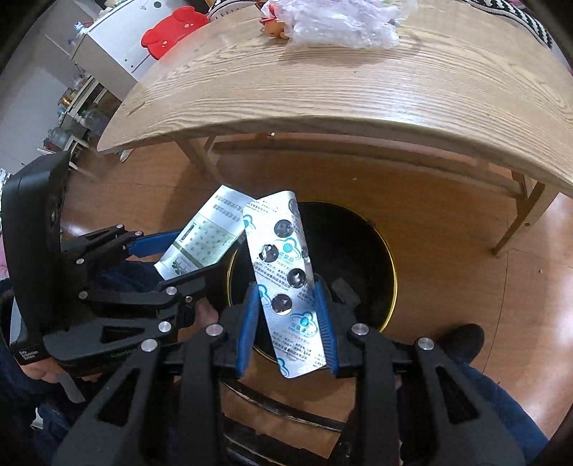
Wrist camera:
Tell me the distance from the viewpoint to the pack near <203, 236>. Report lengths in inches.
6.9 inches
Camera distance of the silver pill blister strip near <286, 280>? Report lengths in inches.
4.9 inches
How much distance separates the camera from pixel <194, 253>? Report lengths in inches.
6.6 inches
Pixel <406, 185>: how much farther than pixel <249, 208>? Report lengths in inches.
15.2 inches
